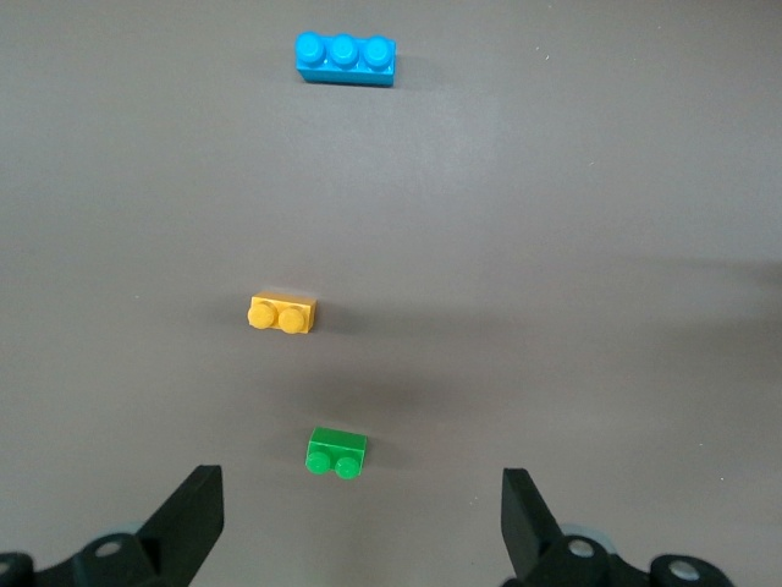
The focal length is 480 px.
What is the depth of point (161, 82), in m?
0.490
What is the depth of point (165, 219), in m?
0.515
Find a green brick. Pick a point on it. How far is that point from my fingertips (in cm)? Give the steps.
Where the fingertips would meet: at (365, 478), depth ≈ 16.4 cm
Green brick: at (336, 451), depth ≈ 52.5 cm
Ahead = object depth − fingertip depth = 52.5 − 16.4 = 36.1 cm
Right of the fingertips ≈ -5.4 cm
Down from the fingertips ≈ 10.7 cm
Total distance = √(ahead² + right² + down²) = √(36.1² + (-5.4)² + 10.7²) = 38.0 cm
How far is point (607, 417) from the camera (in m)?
0.559
